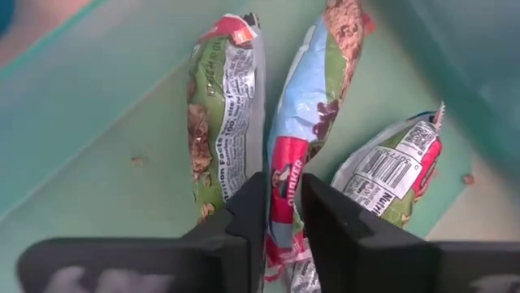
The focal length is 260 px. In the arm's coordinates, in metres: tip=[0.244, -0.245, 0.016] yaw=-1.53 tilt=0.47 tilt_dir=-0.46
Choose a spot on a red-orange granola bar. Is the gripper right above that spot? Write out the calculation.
Red-orange granola bar: pixel (302, 155)
Where the gripper would land: (283, 190)
Error right in the image ≈ 0.002 m
Error up in the image ≈ 0.014 m
Image right, in the arm's axes = (cos(yaw), sin(yaw)) = (cos(-1.53), sin(-1.53)) = (0.041, -0.999)
Image up, in the arm's axes = (-sin(yaw), cos(yaw)) = (0.999, 0.041)
Move = error right · image right + error up · image up = 0.002 · (0.041, -0.999) + 0.014 · (0.999, 0.041) = (0.014, -0.001) m
Goal = tip + move = (0.244, -0.245) + (0.014, -0.001) = (0.258, -0.246) m
Length of the move = √(0.014² + (-0.001)²) = 0.014 m
Lined up (within 0.02 m)? 0.014 < 0.02, so yes
